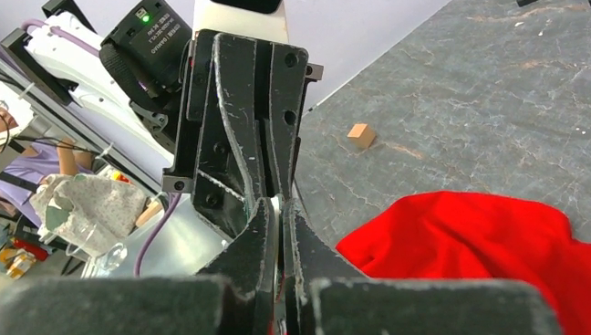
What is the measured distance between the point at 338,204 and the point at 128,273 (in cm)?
48.4

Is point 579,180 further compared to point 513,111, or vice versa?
point 513,111

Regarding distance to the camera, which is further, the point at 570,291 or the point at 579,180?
the point at 579,180

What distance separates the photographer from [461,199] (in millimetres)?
397

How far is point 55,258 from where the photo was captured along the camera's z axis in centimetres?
371.5

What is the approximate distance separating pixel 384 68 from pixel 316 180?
0.785ft

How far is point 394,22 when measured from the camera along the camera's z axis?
76.8 centimetres

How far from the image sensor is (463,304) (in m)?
0.033

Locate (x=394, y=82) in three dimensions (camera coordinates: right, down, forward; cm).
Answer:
(15.7, -13.5, 62.9)

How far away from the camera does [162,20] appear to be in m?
0.266

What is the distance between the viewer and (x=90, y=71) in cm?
39.8

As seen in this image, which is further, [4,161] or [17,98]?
[4,161]

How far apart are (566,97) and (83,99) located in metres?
0.551

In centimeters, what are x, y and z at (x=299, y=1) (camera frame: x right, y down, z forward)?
(0.7, -30.4, 71.6)

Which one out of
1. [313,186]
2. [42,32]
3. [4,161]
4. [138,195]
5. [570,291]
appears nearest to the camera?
[570,291]

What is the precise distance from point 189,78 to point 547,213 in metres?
0.309

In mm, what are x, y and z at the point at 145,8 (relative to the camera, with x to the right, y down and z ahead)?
(-102, -108, 262)

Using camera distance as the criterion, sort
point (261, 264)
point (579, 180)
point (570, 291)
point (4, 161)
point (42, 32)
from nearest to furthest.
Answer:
point (261, 264) → point (570, 291) → point (579, 180) → point (42, 32) → point (4, 161)

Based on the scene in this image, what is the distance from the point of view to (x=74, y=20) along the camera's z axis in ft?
1.403

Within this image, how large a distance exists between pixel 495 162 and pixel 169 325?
438 millimetres

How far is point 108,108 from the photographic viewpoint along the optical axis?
0.473 m

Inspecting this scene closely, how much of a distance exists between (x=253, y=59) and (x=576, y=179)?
31.1cm

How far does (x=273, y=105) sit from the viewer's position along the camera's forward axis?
0.207 m
